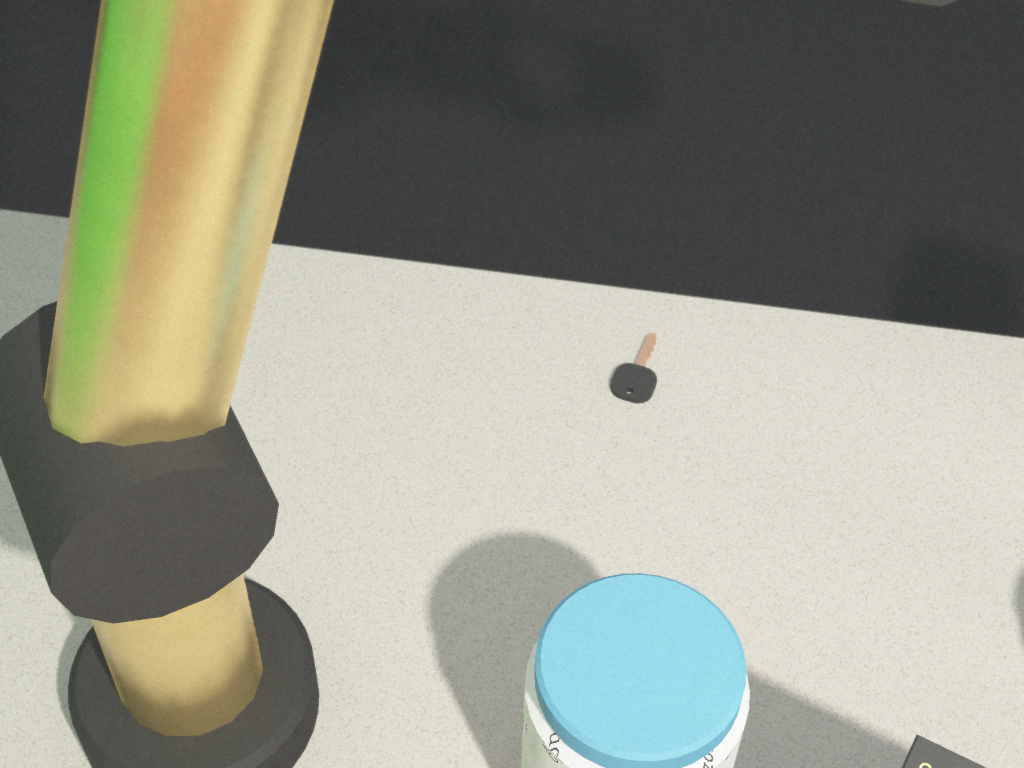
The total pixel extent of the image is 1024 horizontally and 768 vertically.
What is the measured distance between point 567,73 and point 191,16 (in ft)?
5.619

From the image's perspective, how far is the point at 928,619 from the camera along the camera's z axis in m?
0.759

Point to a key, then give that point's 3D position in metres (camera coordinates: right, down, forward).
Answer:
(636, 377), at (0.066, -0.003, 0.845)

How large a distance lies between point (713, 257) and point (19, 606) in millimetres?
1256

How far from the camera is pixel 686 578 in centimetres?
77.2

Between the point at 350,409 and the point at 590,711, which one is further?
the point at 350,409

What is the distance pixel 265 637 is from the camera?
70.8 cm

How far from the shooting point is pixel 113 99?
44.7 cm

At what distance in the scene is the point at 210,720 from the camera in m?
0.673

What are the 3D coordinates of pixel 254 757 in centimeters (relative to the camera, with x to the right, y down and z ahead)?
(-10.8, 15.7, 67.4)

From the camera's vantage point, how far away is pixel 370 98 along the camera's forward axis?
2.060 m

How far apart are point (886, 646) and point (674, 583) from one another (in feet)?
0.590

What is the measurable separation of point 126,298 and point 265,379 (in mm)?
360

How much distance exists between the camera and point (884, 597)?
76.7cm

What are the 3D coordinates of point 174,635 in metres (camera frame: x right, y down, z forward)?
(-0.129, 0.096, 0.614)

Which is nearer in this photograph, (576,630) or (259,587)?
(576,630)

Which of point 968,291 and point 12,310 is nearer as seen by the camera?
point 12,310

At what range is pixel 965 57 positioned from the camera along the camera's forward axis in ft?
6.981
